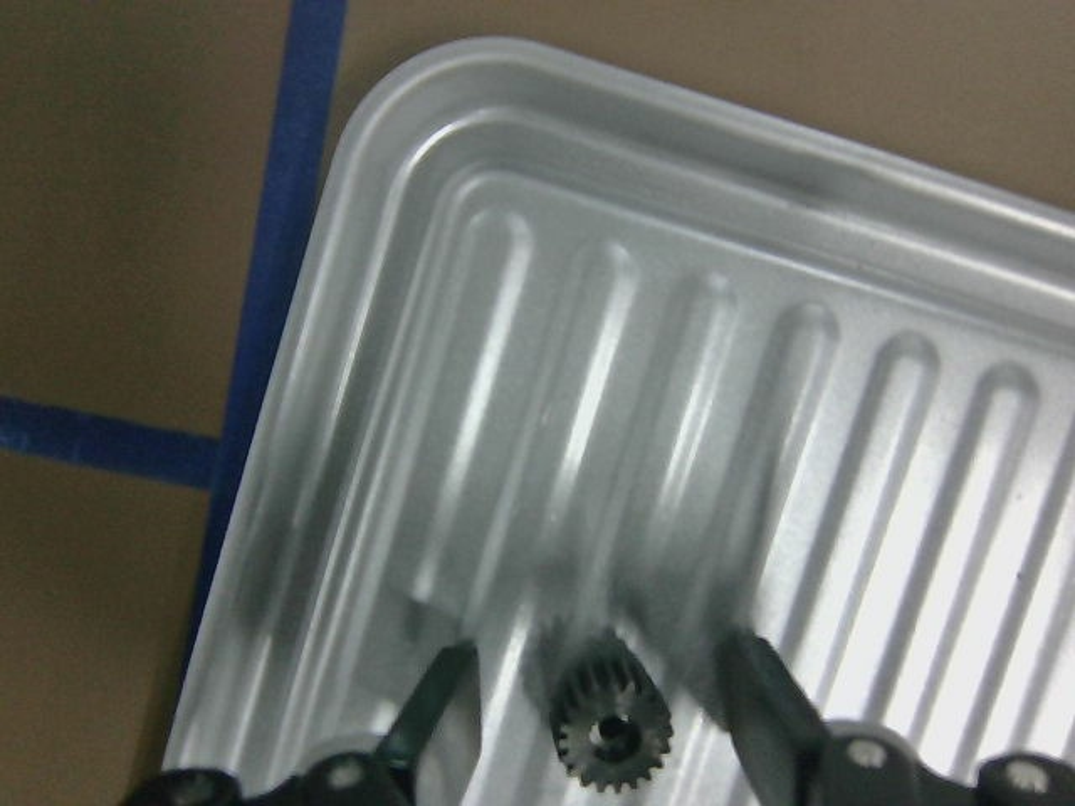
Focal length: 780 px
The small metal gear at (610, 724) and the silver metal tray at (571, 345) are 71 mm apart.
